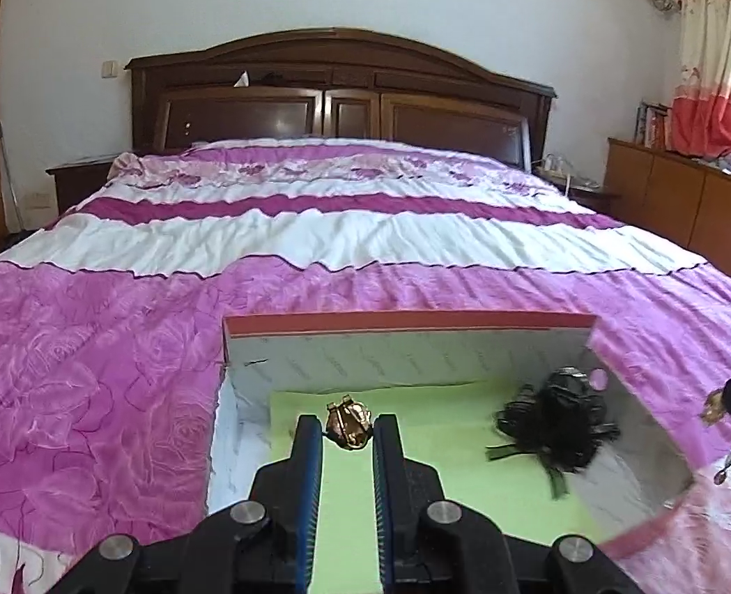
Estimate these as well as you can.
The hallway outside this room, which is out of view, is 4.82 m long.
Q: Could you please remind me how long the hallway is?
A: The hallway is 4.82 m long.
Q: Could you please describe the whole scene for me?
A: This is a bedroom with a large bed in front of a wooden headboard, and a patterned cover is spread over the mattress. An open box rests on the bed with a shiny metallic item and a dark, ribbon-like item in view, while a gripper reaches in from the front. Cabinets and a curtain are on the right.
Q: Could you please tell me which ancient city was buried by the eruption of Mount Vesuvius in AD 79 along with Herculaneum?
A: Pompeii was buried along with Herculaneum.
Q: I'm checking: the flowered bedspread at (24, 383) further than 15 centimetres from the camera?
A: Yes
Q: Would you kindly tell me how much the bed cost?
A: Sorry, I can't tell its price.
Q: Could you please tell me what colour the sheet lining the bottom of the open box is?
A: The sheet is a light yellowish green.
